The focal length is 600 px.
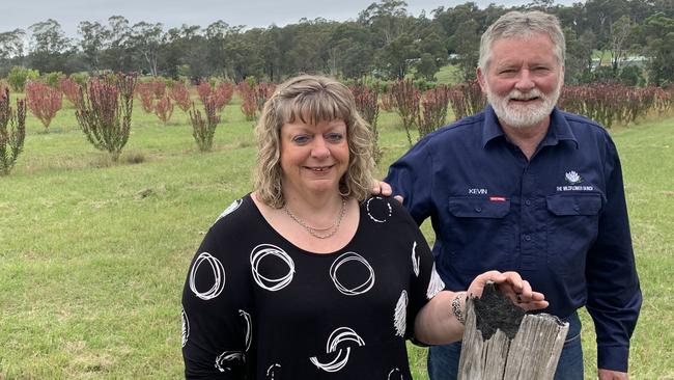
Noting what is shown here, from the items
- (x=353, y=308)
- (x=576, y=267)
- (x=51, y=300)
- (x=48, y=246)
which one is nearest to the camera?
(x=353, y=308)

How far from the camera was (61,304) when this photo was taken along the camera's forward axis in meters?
4.46

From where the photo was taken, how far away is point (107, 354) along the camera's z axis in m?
3.66

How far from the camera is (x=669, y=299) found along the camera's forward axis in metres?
4.43

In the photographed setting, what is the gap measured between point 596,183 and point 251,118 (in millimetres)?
17649

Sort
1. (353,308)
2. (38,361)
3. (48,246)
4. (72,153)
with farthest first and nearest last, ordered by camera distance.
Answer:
(72,153), (48,246), (38,361), (353,308)

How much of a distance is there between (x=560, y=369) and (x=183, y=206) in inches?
236

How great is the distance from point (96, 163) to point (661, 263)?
918 centimetres

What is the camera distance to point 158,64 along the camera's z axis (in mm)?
53906

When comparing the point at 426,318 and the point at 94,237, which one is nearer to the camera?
the point at 426,318

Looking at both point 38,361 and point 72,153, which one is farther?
point 72,153

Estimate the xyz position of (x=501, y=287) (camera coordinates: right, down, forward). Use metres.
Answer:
(0.36, 0.21, 1.29)

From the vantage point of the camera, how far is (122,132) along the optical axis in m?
11.2

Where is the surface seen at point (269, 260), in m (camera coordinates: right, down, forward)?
(-0.17, 0.18, 1.50)

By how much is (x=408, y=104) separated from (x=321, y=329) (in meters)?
12.1

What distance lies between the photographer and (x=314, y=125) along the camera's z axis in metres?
1.54

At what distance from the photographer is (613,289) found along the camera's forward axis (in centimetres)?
205

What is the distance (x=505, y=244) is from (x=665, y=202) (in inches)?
250

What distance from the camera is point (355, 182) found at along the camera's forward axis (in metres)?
1.68

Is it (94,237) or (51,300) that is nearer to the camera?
(51,300)

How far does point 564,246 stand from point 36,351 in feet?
10.6

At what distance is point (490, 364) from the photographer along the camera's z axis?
118 cm

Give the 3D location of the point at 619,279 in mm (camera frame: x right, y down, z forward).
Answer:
(967, 307, 2039)
